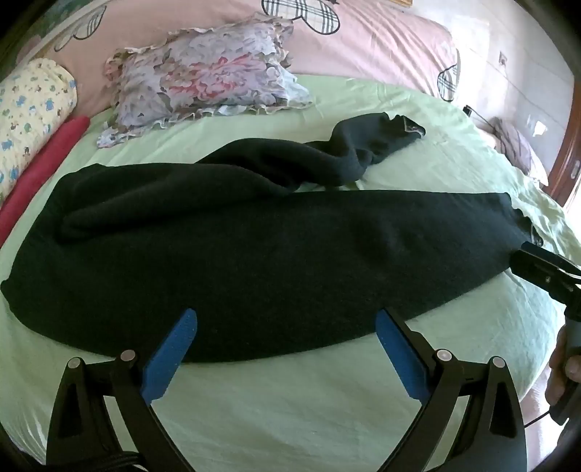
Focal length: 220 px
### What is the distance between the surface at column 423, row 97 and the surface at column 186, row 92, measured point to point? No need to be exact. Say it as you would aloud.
sixty-six centimetres

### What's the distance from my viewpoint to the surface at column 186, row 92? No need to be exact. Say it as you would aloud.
thirty-two centimetres

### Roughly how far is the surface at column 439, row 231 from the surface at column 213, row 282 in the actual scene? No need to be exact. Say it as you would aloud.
twenty centimetres

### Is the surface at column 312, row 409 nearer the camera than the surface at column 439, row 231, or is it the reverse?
the surface at column 312, row 409

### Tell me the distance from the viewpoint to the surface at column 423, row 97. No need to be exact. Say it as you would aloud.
forty-eight centimetres

